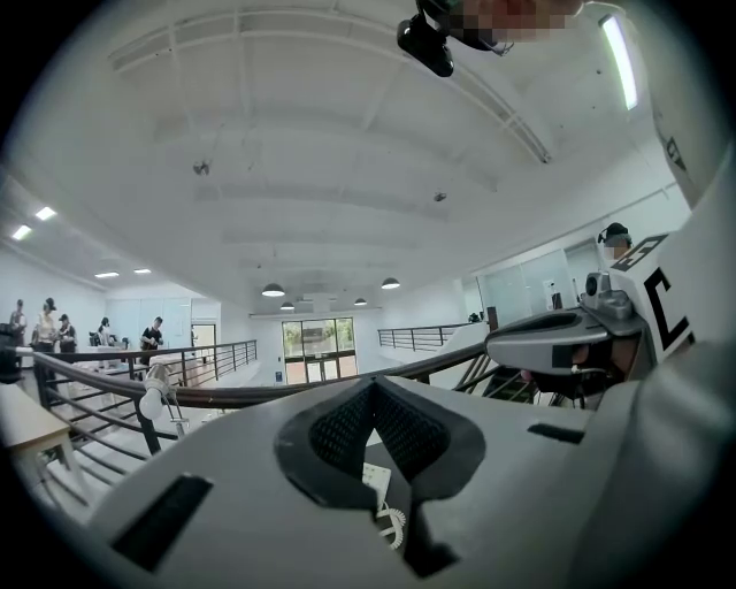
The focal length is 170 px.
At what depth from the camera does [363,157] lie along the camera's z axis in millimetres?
2372

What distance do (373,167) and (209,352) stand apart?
595.2 centimetres

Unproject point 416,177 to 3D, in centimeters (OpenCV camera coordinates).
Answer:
(89.7, -214.2, 284.7)

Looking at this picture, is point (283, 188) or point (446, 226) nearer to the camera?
point (283, 188)

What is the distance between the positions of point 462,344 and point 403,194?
3.153m

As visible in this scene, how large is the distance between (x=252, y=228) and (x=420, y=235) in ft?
14.607

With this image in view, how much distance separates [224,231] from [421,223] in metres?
4.970

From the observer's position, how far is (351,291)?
8196mm

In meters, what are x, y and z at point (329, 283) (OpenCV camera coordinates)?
(-1.688, -0.387, 7.395)

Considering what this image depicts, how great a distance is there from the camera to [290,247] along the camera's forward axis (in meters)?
4.478

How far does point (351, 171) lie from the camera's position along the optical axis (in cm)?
266.1

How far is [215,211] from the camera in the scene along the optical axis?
2.730m

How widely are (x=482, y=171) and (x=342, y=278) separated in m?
5.860

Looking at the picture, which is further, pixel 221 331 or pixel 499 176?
pixel 221 331

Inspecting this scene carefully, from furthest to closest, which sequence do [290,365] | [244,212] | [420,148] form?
[290,365] → [244,212] → [420,148]

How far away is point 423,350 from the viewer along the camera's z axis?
223.48 inches

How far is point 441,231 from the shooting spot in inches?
184.53

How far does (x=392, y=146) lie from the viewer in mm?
2170

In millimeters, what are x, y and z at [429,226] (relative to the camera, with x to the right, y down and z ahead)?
(1637, -1793, 4389)

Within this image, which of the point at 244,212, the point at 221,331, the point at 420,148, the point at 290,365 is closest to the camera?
the point at 420,148

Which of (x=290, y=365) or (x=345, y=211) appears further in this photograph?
(x=290, y=365)

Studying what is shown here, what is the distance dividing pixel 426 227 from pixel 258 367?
8.017m

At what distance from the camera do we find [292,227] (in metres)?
3.902
